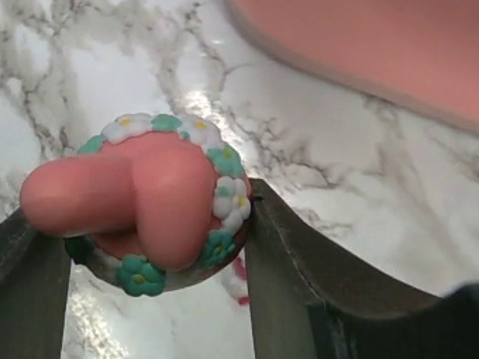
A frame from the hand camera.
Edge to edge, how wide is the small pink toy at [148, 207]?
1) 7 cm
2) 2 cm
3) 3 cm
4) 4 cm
4
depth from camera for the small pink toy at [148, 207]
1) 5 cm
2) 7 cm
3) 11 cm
3
